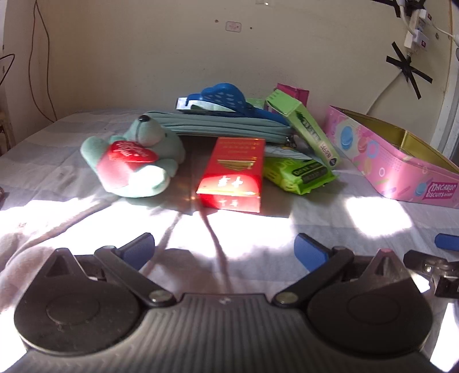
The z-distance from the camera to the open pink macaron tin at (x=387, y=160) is 9.1 in.
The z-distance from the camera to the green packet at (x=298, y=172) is 8.7 in.
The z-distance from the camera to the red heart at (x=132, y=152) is 6.9 in.
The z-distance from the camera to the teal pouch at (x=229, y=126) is 11.0 in.
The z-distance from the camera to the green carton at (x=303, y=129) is 9.6 in.
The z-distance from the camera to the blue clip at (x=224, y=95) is 10.9 in.
